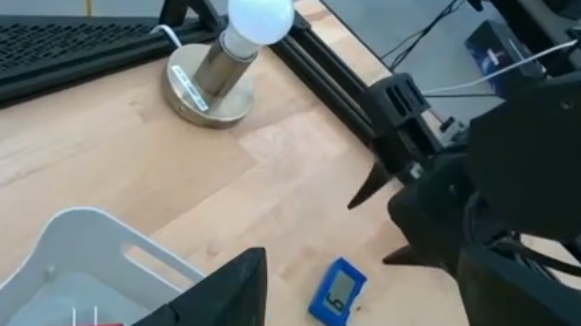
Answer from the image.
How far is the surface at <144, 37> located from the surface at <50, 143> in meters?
0.155 m.
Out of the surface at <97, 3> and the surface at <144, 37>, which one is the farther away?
The surface at <97, 3>.
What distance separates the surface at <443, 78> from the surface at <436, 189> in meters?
2.612 m.
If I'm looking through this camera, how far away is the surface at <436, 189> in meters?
0.240 m.
